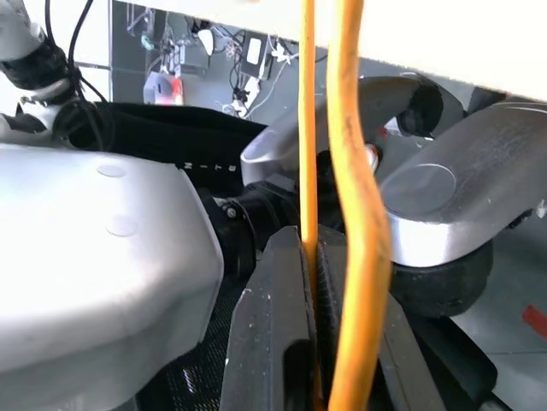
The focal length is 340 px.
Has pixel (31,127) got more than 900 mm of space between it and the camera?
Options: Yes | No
No

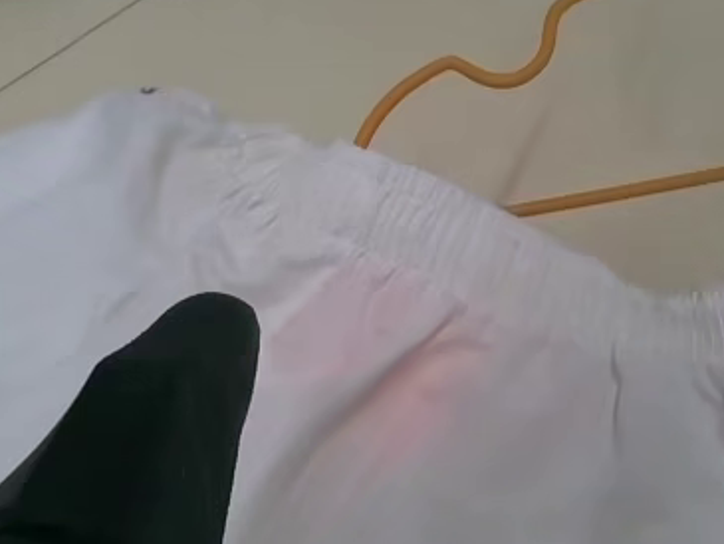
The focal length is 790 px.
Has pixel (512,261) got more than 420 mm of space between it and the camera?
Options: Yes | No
No

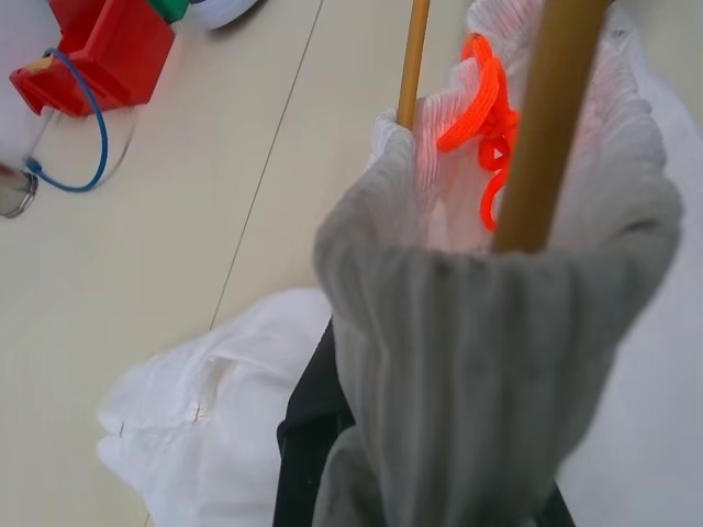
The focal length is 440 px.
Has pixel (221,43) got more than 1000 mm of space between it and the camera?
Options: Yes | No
No

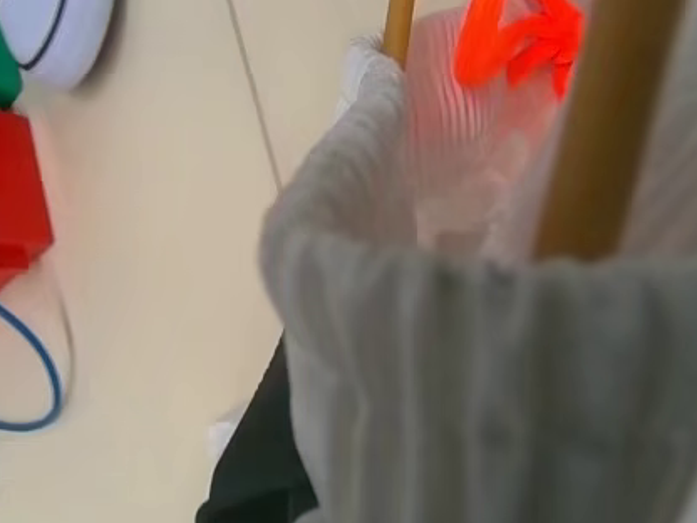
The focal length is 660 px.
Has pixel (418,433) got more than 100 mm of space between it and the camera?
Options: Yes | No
No

